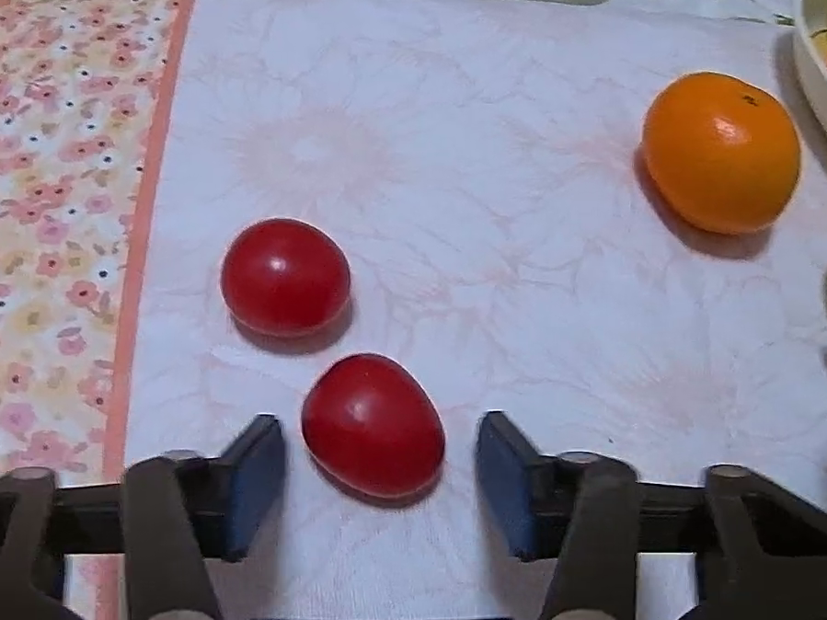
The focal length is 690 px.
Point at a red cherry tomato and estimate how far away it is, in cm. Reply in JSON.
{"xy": [372, 426], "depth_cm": 14.9}
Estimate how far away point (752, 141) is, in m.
0.19
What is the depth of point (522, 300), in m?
0.20
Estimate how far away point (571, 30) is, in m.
0.27
